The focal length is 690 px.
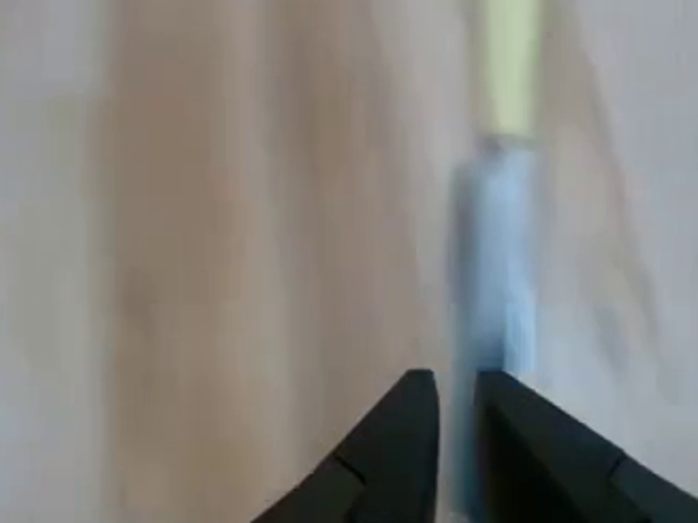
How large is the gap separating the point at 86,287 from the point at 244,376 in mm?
46

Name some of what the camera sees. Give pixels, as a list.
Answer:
- blade (494, 278)

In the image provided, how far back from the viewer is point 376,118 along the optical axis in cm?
17.5

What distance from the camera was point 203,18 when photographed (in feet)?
0.621

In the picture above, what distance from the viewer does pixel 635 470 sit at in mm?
69

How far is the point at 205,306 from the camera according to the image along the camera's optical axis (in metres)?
0.167

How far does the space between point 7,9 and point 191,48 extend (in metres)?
0.055

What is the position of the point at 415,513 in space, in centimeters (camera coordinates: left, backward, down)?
(-0.6, -6.3, 2.3)

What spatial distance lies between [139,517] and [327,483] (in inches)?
4.07

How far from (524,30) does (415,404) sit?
4.84 inches

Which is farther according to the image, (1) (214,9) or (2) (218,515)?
(1) (214,9)

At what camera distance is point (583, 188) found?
16.3 centimetres

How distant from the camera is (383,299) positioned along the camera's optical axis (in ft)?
0.531

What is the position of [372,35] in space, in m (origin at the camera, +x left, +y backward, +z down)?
(-0.006, -0.182, -0.059)

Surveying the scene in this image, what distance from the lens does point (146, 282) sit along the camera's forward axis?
0.558ft

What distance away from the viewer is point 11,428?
0.164 metres

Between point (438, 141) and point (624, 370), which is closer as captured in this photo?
point (624, 370)
